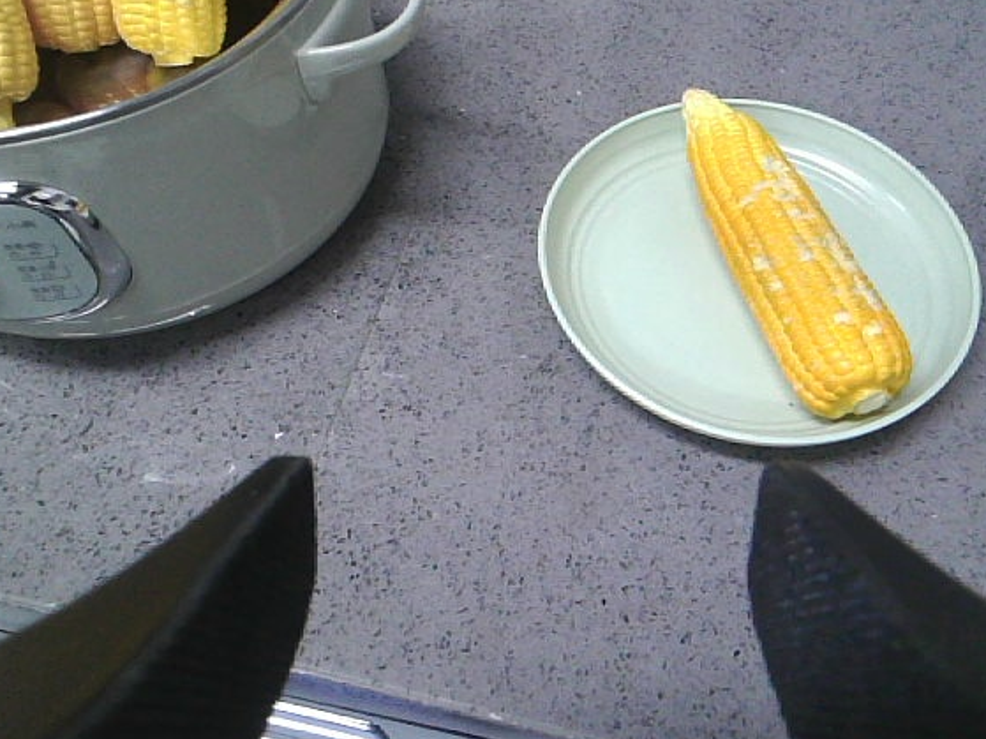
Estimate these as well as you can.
[request] Assuming x increases rightward, does the plated cob have a smaller x-coordinate than the image's centre pixel?
[reply] no
[request] Which side should I shove the plated cob from, right or left, so it slides out of the frame across the closer side edge?
[reply] left
